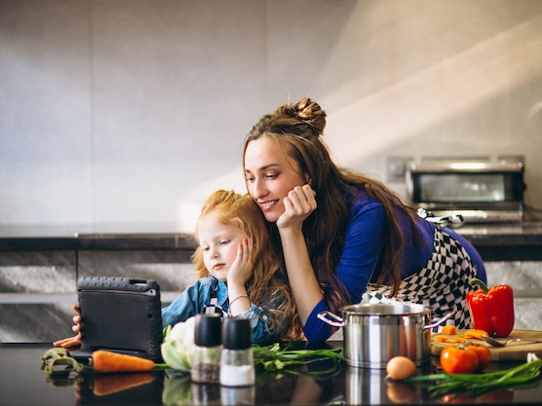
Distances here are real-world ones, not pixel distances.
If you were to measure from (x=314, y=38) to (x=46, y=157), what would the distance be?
1.40 metres

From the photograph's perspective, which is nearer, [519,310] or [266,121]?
[266,121]

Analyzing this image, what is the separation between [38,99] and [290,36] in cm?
124

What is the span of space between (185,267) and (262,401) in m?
1.87

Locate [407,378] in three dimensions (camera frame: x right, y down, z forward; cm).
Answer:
(24, 30, 144)

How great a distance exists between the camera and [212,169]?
3949mm

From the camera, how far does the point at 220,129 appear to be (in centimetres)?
394

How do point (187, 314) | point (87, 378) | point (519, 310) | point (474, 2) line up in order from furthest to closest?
point (474, 2) → point (519, 310) → point (187, 314) → point (87, 378)

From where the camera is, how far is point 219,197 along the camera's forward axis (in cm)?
204

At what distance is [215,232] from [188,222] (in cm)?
198

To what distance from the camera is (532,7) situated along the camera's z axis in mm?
3830

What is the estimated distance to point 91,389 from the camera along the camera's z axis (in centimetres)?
143

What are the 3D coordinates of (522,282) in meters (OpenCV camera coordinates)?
(0.94, 0.30, 3.10)

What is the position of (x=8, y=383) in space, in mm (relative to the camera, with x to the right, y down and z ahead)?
(-474, 325, 1493)

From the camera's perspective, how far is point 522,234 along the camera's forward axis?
10.1 feet

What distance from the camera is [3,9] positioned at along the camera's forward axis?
154 inches

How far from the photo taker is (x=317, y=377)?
4.86 ft

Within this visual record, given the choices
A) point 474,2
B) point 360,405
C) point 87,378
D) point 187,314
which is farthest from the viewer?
point 474,2

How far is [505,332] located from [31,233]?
7.16ft

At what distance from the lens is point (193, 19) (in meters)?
3.91

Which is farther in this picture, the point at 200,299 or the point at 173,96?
the point at 173,96

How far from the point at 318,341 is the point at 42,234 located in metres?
1.81

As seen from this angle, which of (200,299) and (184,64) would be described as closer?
(200,299)
